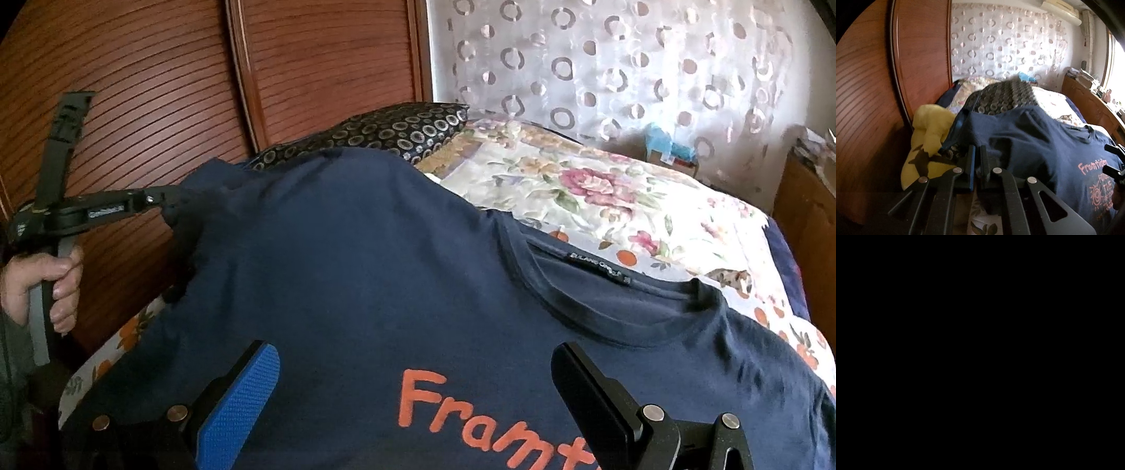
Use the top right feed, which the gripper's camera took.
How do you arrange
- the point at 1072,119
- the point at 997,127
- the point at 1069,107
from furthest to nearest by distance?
the point at 1069,107 → the point at 1072,119 → the point at 997,127

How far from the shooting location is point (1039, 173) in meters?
0.12

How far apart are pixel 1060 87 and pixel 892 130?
8.437 feet

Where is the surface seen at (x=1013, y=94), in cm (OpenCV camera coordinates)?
(9.2, -7.1, 26.8)

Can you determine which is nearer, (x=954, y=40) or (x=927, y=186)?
(x=927, y=186)

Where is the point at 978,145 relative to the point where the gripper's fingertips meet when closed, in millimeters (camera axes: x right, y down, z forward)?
(2, -7, 2)

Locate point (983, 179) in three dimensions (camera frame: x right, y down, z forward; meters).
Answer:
(0.005, 0.041, 0.074)

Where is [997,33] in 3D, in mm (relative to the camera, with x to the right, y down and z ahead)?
(336, -1439, 1371)

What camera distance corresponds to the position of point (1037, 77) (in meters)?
1.74

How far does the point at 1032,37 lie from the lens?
1.30 meters

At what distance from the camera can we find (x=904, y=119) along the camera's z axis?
52.2 cm

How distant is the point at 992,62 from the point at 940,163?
187.2cm

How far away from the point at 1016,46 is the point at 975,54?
2.358ft

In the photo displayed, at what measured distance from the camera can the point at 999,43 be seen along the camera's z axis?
1481 millimetres

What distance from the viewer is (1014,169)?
0.405 feet

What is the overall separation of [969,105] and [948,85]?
90.4 centimetres

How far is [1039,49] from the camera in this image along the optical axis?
4.619ft

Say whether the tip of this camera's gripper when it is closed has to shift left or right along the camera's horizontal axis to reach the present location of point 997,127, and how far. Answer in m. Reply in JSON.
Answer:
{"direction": "right", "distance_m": 0.033}

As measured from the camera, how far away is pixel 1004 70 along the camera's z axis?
5.822ft

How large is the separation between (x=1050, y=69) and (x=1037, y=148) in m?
2.19

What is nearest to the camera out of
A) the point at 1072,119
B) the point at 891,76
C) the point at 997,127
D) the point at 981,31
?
the point at 997,127

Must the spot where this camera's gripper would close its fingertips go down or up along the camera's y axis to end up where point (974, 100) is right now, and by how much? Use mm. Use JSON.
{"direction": "up", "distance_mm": 89}

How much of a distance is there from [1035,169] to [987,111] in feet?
0.49

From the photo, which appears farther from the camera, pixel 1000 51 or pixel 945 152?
pixel 1000 51

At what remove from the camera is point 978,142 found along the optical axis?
0.446 feet

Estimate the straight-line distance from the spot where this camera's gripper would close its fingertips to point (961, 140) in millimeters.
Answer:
27

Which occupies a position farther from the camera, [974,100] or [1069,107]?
[1069,107]
